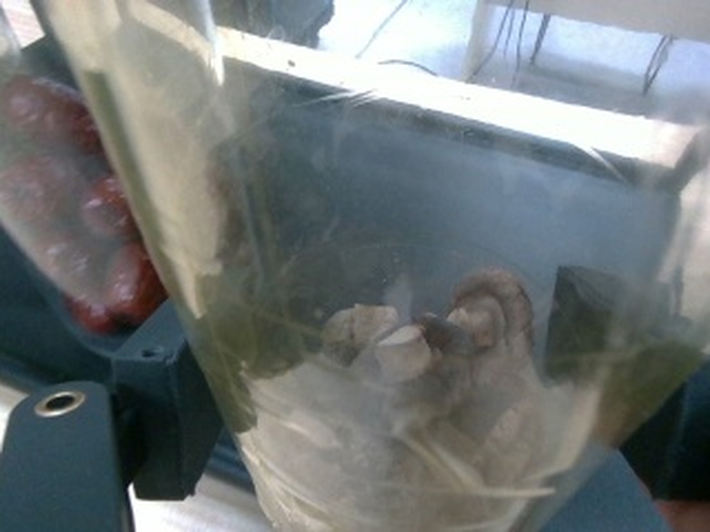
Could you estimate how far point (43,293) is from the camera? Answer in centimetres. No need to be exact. Looks like 17 centimeters.
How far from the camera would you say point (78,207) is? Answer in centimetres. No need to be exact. Its depth is about 14 centimeters.
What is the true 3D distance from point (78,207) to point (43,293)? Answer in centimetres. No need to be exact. Best guess: 6 centimeters.
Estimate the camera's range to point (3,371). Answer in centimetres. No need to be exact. Approximately 16 centimeters.
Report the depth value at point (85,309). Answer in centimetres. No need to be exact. Roughly 15 centimeters.
